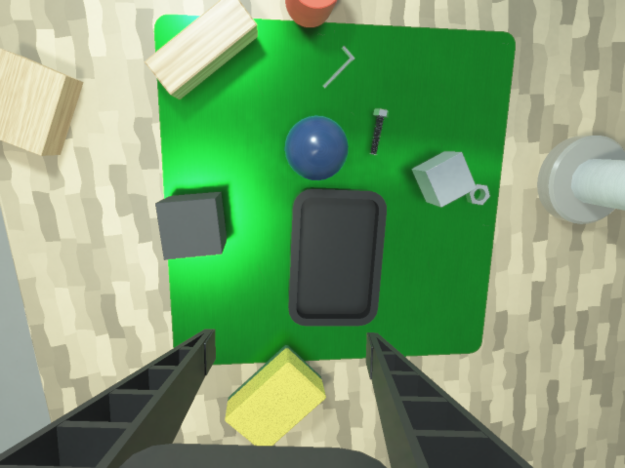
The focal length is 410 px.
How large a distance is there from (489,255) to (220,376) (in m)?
0.315

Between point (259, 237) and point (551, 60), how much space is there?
0.336m

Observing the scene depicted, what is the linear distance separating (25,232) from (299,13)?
0.316 meters

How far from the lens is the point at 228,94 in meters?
0.376

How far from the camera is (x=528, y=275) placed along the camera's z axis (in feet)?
1.483

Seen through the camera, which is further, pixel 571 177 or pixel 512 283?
pixel 512 283

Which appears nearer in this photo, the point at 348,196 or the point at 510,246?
the point at 348,196

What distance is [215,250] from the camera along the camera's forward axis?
35.5 centimetres

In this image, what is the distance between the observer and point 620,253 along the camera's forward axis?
45.9cm

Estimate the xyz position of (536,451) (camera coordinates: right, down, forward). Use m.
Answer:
(0.276, 0.269, 0.505)

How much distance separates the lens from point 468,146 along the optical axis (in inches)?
16.23

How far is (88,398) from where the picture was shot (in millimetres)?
423

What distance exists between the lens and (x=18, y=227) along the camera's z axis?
1.246ft

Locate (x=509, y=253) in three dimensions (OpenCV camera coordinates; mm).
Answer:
(213, 22, 444)

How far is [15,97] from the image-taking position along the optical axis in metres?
0.327

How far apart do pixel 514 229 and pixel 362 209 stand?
0.553 ft

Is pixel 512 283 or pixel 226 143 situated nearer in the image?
pixel 226 143
